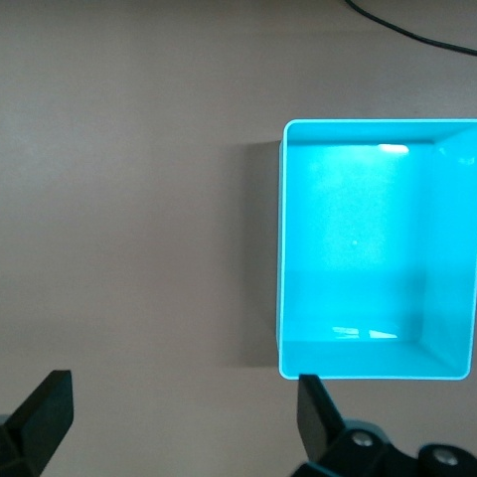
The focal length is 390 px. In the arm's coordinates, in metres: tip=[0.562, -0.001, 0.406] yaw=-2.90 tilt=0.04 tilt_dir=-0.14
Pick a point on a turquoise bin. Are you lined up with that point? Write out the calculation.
Turquoise bin: pixel (386, 123)
Where the gripper would land: (215, 252)
Gap right in the image: about 0.202 m
Gap up in the image: about 0.162 m
Image right, in the arm's axes = (cos(yaw), sin(yaw)) = (cos(-2.90), sin(-2.90)) = (-0.971, -0.239)
Image up, in the arm's axes = (-sin(yaw), cos(yaw)) = (0.239, -0.971)
Move = gap right * image right + gap up * image up = 0.202 * (-0.971, -0.239) + 0.162 * (0.239, -0.971) = (-0.157, -0.206) m
New position = tip + move = (0.562, -0.001) + (-0.157, -0.206) = (0.405, -0.207) m
Distance to move = sqrt((-0.157)^2 + (-0.206)^2) = 0.259 m
Lined up (within 0.02 m)? 0.259 >= 0.02, so no
